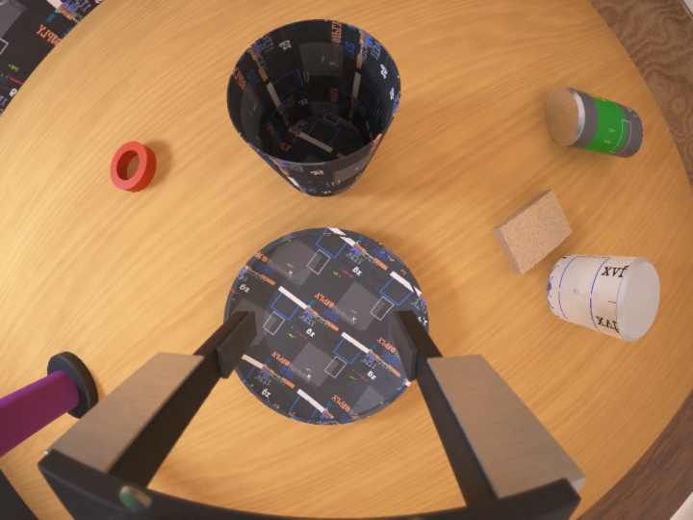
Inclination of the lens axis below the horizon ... 87°
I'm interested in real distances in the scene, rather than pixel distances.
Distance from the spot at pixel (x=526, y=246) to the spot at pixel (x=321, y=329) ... 0.210 meters
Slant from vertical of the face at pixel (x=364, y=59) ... 2°
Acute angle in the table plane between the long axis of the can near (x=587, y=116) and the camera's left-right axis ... 3°
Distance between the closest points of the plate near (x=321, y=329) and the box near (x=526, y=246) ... 0.096 meters
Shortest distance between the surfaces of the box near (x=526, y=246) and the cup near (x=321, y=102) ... 0.135 meters
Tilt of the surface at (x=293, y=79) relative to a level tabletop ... 87°
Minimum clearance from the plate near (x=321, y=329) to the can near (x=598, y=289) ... 0.144 meters
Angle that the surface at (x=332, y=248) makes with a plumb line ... 59°
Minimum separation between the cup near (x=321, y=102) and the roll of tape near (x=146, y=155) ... 0.133 meters
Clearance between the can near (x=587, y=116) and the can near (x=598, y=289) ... 0.114 meters
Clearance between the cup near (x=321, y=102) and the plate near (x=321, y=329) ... 0.028 meters
